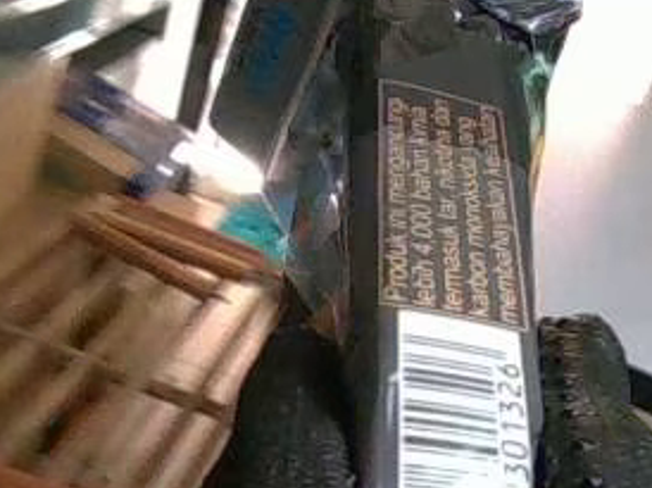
the dark wrapper at (436, 248) distance to camera: 0.08 m
the surface at (412, 1) depth (from camera): 0.10 m
the surface at (212, 279) z distance from camera: 0.90 m
viewer distance to the surface at (403, 382): 0.07 m
distance from camera to the surface at (350, 136): 0.09 m
the surface at (255, 136) distance to camera: 0.12 m
depth reading for the surface at (477, 434): 0.07 m
range to the surface at (531, 432): 0.07 m
